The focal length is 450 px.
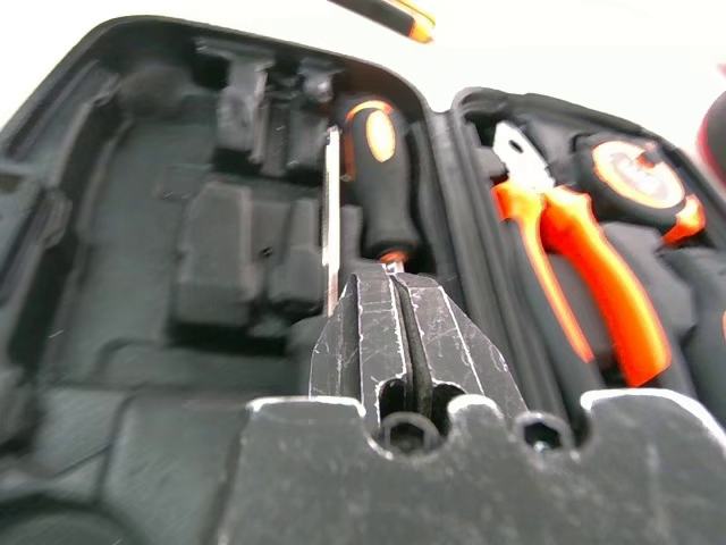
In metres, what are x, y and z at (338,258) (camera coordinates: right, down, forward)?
(-0.007, -0.004, 0.142)

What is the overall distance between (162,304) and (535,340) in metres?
0.11

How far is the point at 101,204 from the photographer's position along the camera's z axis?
15.1 centimetres

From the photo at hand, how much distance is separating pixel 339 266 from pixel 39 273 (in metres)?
0.08

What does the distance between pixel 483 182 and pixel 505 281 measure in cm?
4.9

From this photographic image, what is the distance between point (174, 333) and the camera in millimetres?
126

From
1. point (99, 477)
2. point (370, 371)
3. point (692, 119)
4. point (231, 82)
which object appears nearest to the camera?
point (370, 371)

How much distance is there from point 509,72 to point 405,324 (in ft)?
0.95

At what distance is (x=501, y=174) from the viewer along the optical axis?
19.1 centimetres

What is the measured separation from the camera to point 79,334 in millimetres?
124

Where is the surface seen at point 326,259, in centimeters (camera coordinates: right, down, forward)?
(-1.1, -0.3, 14.0)

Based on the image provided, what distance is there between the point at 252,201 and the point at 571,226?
0.12 meters

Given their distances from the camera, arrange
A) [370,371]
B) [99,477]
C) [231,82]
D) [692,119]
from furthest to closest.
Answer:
[692,119], [231,82], [99,477], [370,371]

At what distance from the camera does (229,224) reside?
137 mm

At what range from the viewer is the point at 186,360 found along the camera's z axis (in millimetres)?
126

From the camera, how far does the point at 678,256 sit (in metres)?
0.18

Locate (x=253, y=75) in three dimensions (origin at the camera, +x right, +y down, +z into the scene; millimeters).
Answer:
(-45, -81, 187)

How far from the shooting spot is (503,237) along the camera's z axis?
0.16 meters

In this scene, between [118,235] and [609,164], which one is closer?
[118,235]

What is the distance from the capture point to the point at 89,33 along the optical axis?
163 millimetres

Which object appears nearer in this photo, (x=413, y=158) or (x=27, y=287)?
(x=27, y=287)

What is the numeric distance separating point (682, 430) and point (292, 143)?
6.45 inches

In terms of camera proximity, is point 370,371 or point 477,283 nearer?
point 370,371
